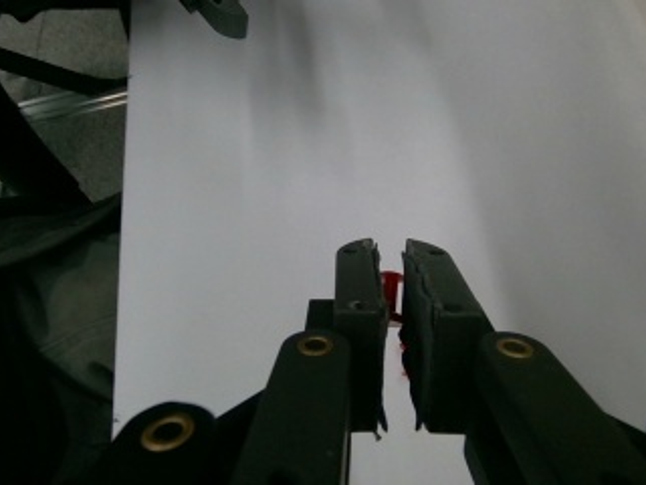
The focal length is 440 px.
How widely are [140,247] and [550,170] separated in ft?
0.673

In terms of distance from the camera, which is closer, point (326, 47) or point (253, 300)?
point (253, 300)

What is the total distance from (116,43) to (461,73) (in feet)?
4.221

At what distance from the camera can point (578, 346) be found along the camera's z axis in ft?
0.548

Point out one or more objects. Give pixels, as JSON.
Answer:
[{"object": "small red pushpin", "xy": [392, 285]}]

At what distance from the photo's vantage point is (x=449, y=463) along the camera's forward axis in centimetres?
16.2

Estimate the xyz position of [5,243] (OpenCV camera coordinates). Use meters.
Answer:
(-0.241, 0.001, 0.343)

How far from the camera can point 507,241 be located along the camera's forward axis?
19.0 centimetres

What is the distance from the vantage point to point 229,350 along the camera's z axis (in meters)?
0.199

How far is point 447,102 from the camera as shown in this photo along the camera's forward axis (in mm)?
227

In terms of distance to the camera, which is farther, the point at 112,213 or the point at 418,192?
the point at 112,213

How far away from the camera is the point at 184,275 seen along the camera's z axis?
0.219 m

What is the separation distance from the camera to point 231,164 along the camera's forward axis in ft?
0.790

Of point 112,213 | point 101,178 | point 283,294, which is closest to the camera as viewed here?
point 283,294

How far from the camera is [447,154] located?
215 mm

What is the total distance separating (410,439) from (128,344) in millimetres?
136

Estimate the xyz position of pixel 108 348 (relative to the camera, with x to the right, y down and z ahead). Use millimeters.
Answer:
(-147, 73, 307)

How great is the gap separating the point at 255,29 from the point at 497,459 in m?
0.281
